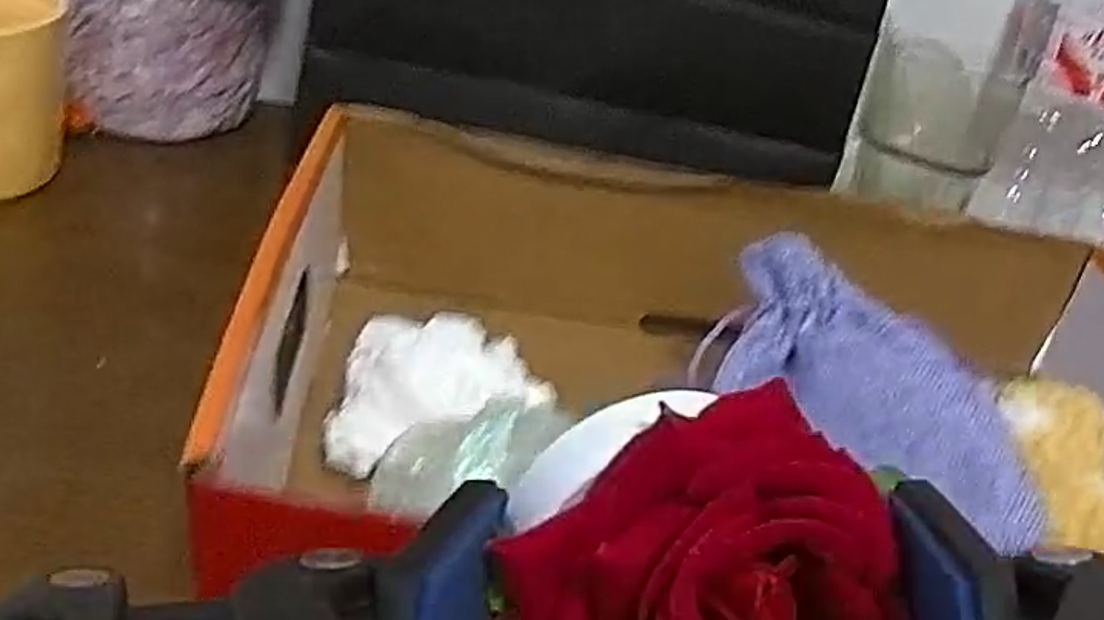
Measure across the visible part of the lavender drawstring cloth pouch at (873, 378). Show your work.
Actual span ≈ 10.3 cm
Edges: (749, 307), (1026, 467)
Span in the image = √((1026 − 749)² + (467 − 307)²) = 320 px
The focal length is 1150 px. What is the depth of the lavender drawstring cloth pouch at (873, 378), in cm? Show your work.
Depth = focal length × actual span / span in the image = 1150 × 10.3 / 320 = 37.0 cm
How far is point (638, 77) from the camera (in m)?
0.522
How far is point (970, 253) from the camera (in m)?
0.481
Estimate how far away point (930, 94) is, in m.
0.624
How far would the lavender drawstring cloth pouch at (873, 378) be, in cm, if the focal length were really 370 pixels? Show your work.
Depth = focal length × actual span / span in the image = 370 × 10.3 / 320 = 11.9 cm
